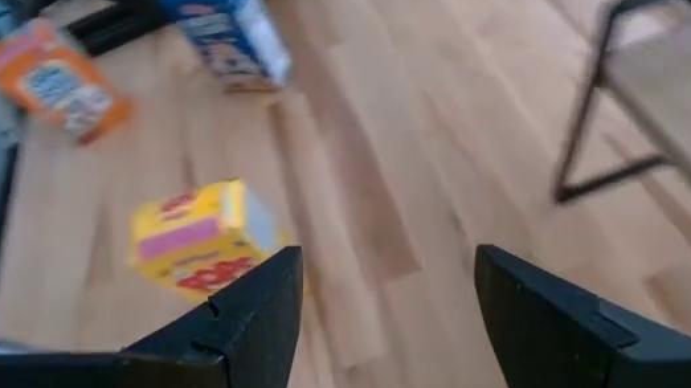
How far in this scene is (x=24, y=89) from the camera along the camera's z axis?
0.44 meters

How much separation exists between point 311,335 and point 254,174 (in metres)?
0.17

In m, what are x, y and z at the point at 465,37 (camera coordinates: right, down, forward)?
(0.123, -0.160, 0.435)

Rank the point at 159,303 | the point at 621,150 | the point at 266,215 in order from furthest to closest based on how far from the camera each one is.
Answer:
the point at 159,303 → the point at 621,150 → the point at 266,215

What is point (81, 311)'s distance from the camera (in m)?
0.40

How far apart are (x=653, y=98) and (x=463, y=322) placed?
18.7 cm

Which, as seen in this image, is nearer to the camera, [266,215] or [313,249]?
[266,215]

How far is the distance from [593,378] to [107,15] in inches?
28.44

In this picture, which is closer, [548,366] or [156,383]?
[156,383]

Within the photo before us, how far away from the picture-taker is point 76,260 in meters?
0.43

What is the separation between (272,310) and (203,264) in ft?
0.69

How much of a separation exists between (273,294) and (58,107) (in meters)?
0.50

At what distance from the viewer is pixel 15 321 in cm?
41.6

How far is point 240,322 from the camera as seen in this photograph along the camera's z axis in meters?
0.07

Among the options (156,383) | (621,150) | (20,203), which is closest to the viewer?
(156,383)

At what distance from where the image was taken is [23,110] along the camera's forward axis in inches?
23.11

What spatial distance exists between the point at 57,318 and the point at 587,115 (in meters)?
0.47

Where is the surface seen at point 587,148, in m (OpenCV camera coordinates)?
(0.196, -0.037, 0.343)

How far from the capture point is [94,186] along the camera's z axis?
1.563 ft

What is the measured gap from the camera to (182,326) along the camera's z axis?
6.7 cm

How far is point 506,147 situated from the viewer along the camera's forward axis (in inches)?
14.30

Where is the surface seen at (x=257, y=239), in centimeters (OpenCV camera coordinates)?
(-5.5, 2.8, 27.1)

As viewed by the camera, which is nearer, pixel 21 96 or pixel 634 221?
pixel 634 221
